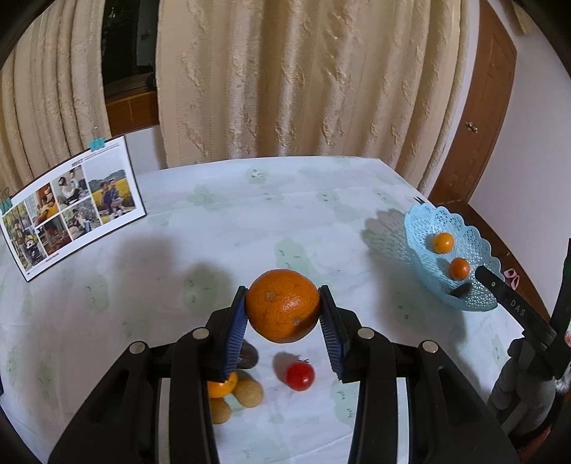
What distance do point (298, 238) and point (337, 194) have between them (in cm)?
15.1

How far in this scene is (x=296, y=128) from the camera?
0.69 m

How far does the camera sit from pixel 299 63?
1.735 ft

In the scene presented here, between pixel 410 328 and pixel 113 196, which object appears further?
pixel 113 196

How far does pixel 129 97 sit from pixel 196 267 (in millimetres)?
592

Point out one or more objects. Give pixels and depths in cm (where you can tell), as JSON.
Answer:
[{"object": "red cherry tomato", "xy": [300, 376], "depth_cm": 16.1}, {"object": "table", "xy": [250, 221], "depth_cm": 32.8}, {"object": "small orange fruit", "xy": [223, 387], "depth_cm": 14.2}, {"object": "photo card", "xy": [71, 207]}, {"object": "dark fruit", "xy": [248, 357], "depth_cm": 16.5}]

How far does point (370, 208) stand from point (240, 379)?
350 millimetres

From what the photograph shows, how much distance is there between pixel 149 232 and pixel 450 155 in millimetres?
1709

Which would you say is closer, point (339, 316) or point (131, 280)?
point (339, 316)

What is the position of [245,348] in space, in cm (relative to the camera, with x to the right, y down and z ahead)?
(-3.3, 9.9, 17.3)

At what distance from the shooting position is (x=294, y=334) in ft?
0.32

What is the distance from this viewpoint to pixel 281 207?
360 mm

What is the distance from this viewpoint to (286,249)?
296 mm

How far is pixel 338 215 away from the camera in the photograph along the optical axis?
1.187ft

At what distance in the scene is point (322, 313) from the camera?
3.95 inches

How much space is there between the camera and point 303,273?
0.27m

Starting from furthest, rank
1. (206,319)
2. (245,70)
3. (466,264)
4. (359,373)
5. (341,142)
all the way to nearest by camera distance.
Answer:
1. (341,142)
2. (245,70)
3. (466,264)
4. (206,319)
5. (359,373)

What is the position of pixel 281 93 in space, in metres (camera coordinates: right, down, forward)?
(-0.007, -0.379, 0.498)
